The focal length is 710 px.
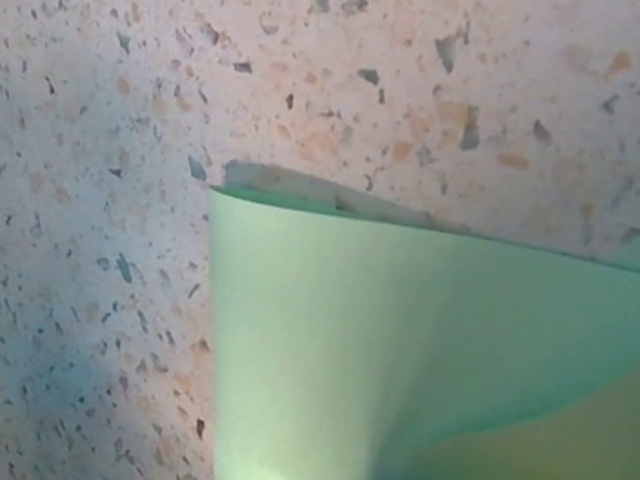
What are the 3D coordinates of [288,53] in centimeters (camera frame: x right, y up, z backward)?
(-0.4, 2.3, -9.1)

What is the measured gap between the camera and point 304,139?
92 millimetres

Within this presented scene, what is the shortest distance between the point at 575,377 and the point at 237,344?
0.166 feet

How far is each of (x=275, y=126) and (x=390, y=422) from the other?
4.1 centimetres

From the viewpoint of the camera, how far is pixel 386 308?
85 millimetres

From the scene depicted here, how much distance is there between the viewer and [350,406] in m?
0.09

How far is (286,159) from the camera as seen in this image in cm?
9.4

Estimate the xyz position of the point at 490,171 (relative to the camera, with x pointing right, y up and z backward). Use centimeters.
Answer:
(1.8, 0.7, -7.6)

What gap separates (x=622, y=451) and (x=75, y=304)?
0.10 metres

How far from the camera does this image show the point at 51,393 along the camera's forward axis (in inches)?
5.76

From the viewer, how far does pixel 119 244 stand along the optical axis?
0.12m

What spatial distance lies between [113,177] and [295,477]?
56 millimetres

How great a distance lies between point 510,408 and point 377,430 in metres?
0.02

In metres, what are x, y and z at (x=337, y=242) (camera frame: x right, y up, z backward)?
(0.002, 0.000, -0.088)

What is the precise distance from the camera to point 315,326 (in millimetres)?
93

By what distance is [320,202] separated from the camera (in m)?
0.09

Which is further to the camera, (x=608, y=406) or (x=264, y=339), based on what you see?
(x=264, y=339)

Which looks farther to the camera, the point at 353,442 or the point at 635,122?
the point at 353,442

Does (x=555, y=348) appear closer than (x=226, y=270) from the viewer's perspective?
Yes

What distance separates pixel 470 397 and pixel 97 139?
0.248ft

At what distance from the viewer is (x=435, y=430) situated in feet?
0.27
